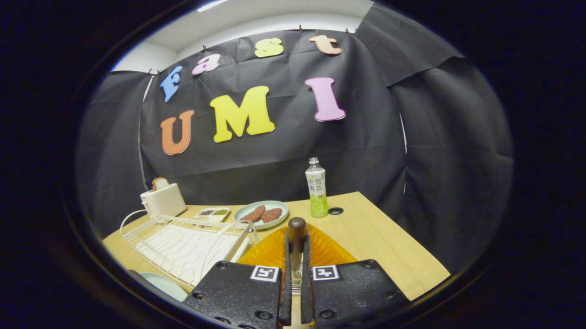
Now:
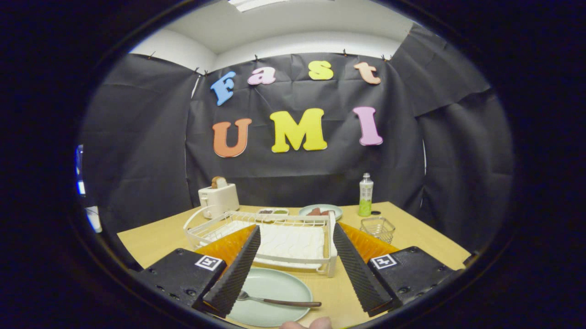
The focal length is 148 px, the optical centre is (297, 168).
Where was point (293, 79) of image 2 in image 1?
[238, 61]
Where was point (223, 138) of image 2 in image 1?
[169, 135]
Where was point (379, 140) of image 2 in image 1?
[340, 114]
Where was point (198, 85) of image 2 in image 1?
[150, 85]
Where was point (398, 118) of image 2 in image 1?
[364, 88]
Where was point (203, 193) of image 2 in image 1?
[143, 197]
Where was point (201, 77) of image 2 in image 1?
[154, 77]
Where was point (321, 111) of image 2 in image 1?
[266, 88]
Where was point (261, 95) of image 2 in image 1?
[203, 83]
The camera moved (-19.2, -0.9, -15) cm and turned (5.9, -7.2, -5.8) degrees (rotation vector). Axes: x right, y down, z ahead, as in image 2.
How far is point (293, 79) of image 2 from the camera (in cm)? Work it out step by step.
Same point in image 1: (238, 61)
Lens distortion: too large to triangulate
Depth by eye: about 90.1 cm
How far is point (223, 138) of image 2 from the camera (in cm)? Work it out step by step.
Same point in image 1: (169, 135)
Lens distortion: too large to triangulate
Depth by eye: about 94.7 cm
